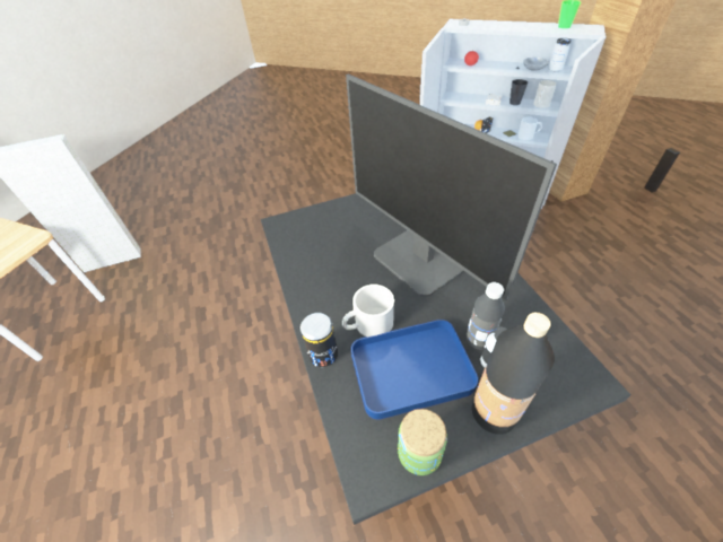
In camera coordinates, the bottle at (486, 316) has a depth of 76.5 cm.
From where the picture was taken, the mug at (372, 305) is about 94.3 cm away.
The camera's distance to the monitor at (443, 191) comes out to 82.3 cm.
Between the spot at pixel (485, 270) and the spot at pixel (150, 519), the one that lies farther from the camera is the spot at pixel (150, 519).
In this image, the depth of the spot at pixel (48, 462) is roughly 147.3 cm.
